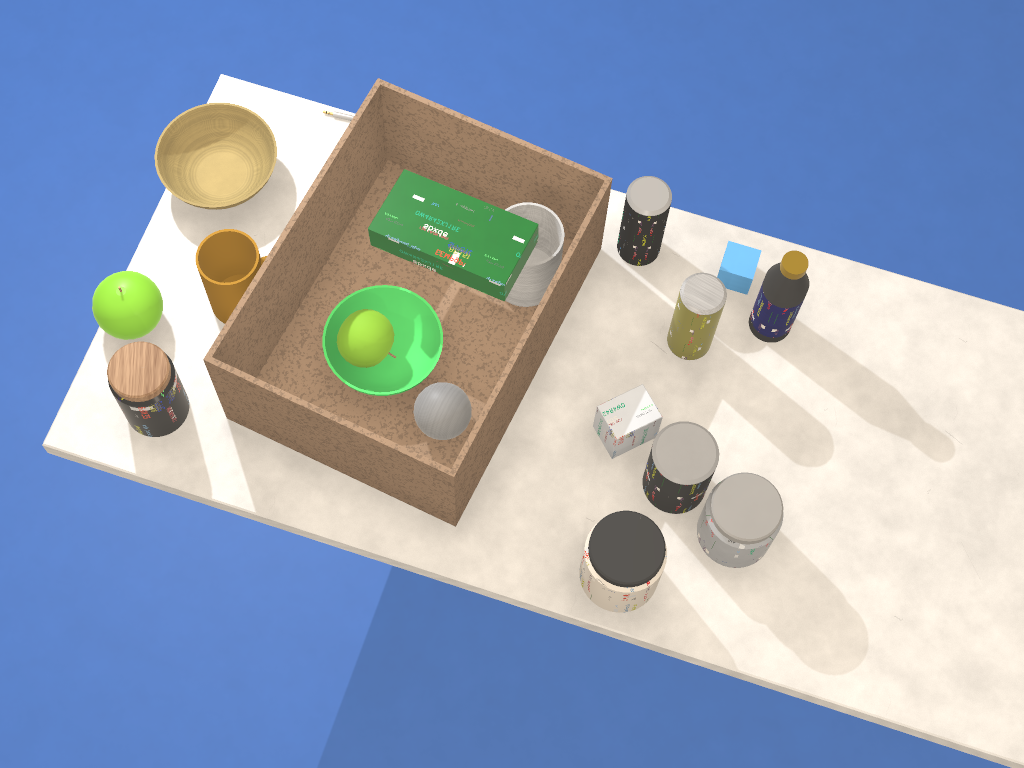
Estimate how far from the lens the bowl at (216, 155) is. A rough figure will do.
Answer:
1.9m
Estimate how far from the lens the cube at (738, 267) is. A rough figure will do.
Answer:
1.8m
Estimate how far from the lens the bottle at (780, 298) is. A rough figure will do.
Answer:
1.7m
Estimate how far from the lens the can at (644, 220) is. A rough figure will do.
Answer:
1.8m
Estimate how far from the lens the spot at pixel (160, 149) is. A rough figure will do.
Answer:
1.9m
Estimate how far from the lens the spot at pixel (372, 112) is. A rough figure will do.
Answer:
1.8m
0.77m: is the spot at pixel (724, 351) farther than that from the camera?
Answer:
Yep
How far is the spot at pixel (824, 379) from where the picture was taken? A rough figure will do.
Answer:
1.8m
